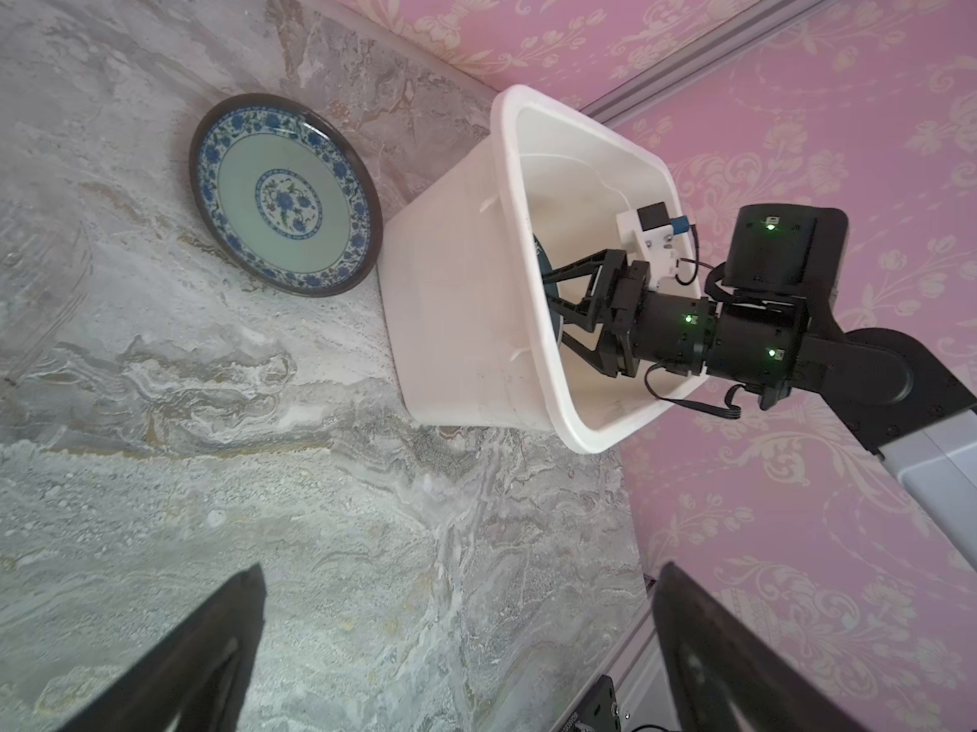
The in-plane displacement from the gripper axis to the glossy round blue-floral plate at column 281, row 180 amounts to 13.7 cm to the left and 4.8 cm up.
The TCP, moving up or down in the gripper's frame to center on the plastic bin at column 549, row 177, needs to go 3.8 cm up.
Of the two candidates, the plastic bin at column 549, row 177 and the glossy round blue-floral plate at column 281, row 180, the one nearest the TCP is the glossy round blue-floral plate.
